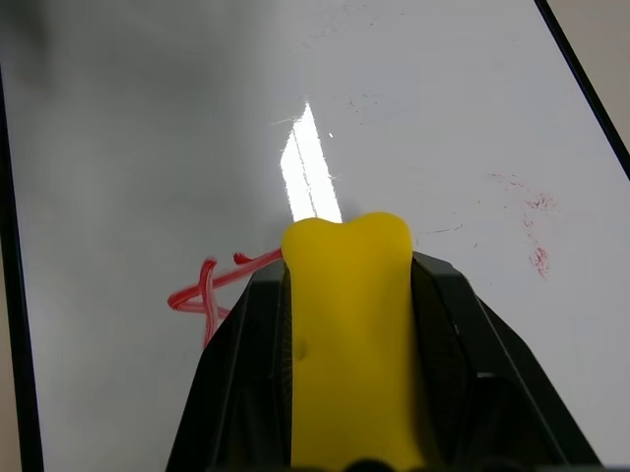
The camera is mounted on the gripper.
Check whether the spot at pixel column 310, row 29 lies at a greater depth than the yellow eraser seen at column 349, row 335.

yes

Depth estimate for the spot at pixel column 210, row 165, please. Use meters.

0.127 m

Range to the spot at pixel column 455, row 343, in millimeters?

64 mm

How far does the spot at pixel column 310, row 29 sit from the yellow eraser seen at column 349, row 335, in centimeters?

11.7 cm

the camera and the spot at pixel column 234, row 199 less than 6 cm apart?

no

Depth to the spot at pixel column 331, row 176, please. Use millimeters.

132 mm

